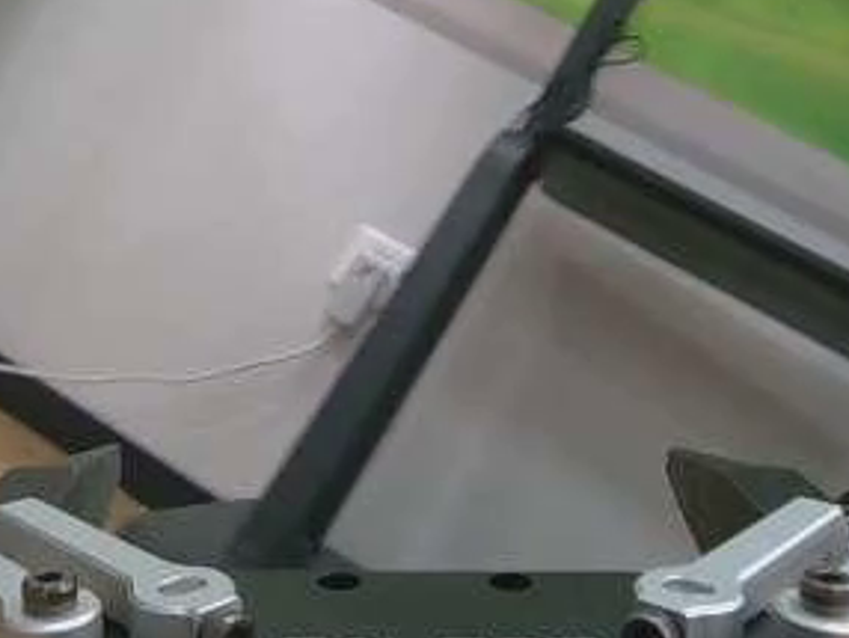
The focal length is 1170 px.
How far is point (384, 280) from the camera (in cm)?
138.6
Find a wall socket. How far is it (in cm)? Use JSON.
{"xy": [369, 271], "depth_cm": 138.5}
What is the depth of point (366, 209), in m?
1.431
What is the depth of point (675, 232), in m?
1.159
